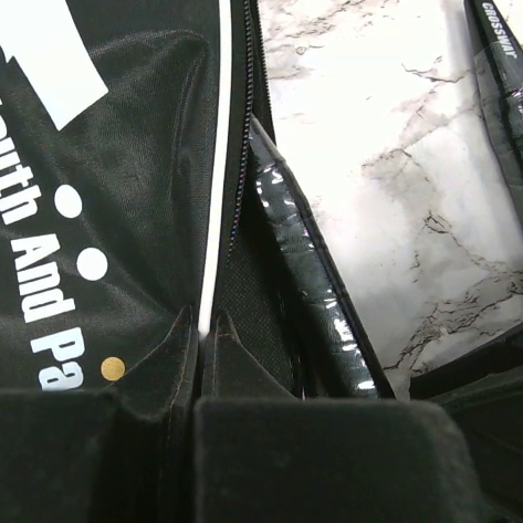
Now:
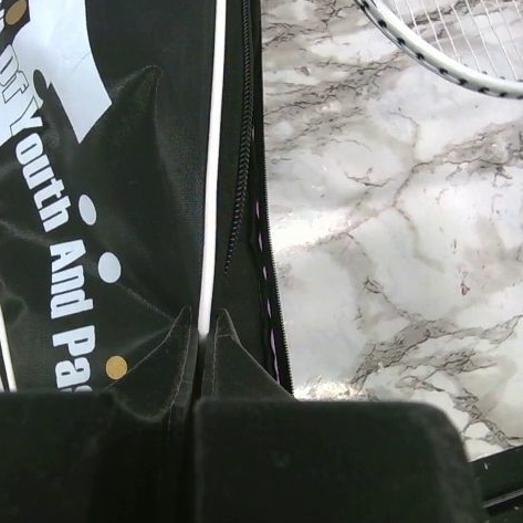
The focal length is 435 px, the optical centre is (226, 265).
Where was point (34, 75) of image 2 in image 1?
moved
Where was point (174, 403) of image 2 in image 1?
on the gripper
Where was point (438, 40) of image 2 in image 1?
out of view
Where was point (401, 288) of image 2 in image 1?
[478, 226]
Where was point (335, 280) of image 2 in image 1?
[384, 216]
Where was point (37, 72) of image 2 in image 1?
moved
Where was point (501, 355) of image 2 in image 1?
out of view
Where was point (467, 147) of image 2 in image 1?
out of view
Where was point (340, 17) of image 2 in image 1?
out of view
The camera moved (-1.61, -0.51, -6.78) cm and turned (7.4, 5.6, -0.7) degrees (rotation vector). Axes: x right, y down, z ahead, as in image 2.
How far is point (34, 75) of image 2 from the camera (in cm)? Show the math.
Match in image 1: it moved, so can't triangulate
Depth by eye ≈ 19.1 cm
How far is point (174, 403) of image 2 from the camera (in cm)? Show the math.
Match in image 1: it moves with the camera, so can't triangulate
Depth by eye ≈ 7.3 cm
